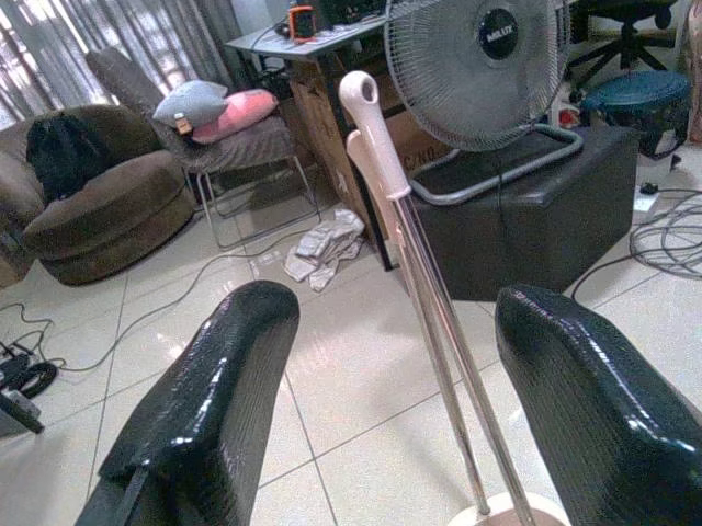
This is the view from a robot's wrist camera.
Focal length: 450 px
Which one is closer to the lens, the spot at 158,115 or the white handle tops located at 366,105, in this image?
white handle tops located at 366,105
Does the spot at 635,124 lie beyond 200 cm of the camera? Write 1 for yes and 0 for no.
0
What's the distance to the spot at 347,461 from the camera position, in centimetres? A rough figure will do. Just the number.
94
Looking at this photo, what's the depth of the spot at 438,167, in centimetres? A rough figure will do. Just the number.
117
What's the depth of the spot at 259,295 in this frame, in centimetres? A rough figure will do. Just the number.
8
Between the spot at 591,346 and the spot at 647,192, which is nearer the lens?
spot at 591,346
how far is it the spot at 647,192 to the white handle tops located at 366,105
I need it in centimetres. A rough figure will do. Just the number.
123
